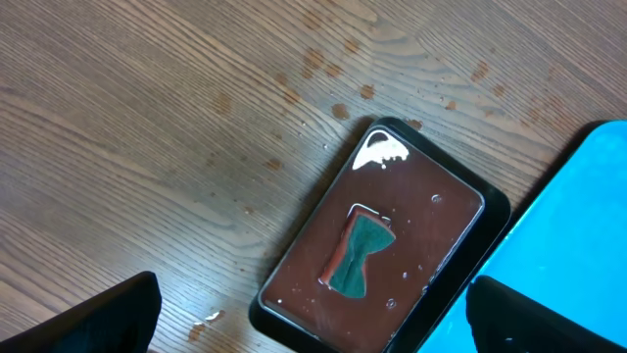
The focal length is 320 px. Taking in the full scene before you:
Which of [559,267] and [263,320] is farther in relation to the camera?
[559,267]

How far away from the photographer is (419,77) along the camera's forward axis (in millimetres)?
360

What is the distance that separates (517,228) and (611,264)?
0.453ft

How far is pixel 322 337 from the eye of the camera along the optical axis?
38.4 centimetres

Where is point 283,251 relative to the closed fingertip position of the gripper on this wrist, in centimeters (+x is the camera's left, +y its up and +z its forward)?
(3.5, -5.2, 27.6)

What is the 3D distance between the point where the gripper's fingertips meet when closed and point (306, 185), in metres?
0.27

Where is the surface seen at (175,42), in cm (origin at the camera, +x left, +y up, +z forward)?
(14.7, 14.3, 33.6)

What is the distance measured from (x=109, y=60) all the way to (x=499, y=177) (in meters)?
0.46

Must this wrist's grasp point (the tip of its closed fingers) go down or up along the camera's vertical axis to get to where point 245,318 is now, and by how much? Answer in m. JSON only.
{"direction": "down", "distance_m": 0.133}

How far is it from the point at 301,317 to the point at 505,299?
33.6 centimetres

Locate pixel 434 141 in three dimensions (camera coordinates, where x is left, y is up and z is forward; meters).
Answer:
(-0.140, 0.042, 0.370)

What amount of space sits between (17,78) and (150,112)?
5.36 inches

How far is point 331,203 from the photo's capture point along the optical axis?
36.6 cm

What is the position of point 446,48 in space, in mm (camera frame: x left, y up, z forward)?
(-149, 146, 359)

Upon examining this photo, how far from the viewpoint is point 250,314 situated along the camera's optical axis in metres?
0.36

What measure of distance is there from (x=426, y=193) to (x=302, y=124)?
166mm

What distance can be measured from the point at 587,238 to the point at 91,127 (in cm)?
59.8

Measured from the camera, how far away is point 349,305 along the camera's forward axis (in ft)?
1.25

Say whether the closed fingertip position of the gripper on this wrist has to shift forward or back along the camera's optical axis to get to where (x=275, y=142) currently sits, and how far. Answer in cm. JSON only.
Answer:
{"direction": "forward", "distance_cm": 26.1}

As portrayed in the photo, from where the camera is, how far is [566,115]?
0.38 metres

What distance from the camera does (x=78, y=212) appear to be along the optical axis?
0.35 metres

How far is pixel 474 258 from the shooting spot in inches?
14.35

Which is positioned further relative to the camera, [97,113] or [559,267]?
[559,267]

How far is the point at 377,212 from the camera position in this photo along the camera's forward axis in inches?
14.64
